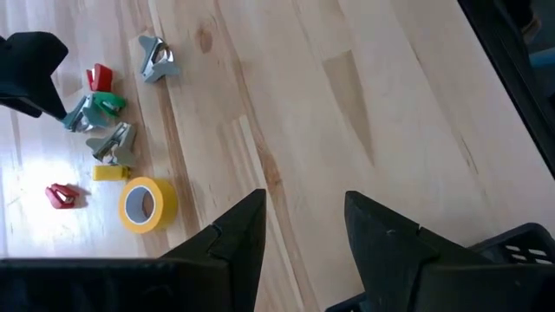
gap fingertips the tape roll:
254 millimeters
